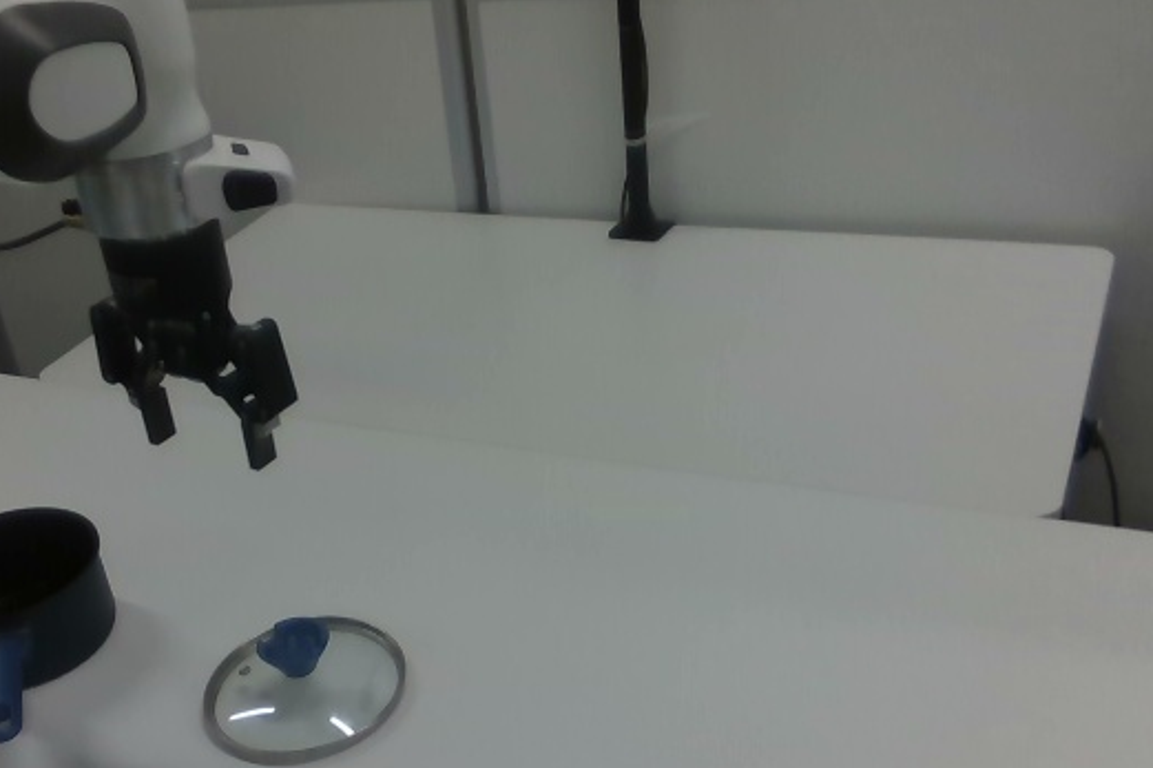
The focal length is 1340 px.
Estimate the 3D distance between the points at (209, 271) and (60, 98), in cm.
16.3
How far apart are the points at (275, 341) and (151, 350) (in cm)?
8.7
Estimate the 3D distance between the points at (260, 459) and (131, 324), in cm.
12.2
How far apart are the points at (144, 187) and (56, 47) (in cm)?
11.3
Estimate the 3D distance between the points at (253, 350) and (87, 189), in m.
0.135
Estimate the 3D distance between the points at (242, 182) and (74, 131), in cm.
12.5
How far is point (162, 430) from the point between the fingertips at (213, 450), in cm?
4.5
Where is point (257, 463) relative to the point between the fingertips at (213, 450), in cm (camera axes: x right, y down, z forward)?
3.5, 1.0, -3.4
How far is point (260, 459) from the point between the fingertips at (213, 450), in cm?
5.1
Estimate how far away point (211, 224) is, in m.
0.840
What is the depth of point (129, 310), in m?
0.836
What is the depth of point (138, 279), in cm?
81.9
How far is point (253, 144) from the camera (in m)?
0.834
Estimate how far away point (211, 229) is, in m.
0.833
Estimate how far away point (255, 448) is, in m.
0.884
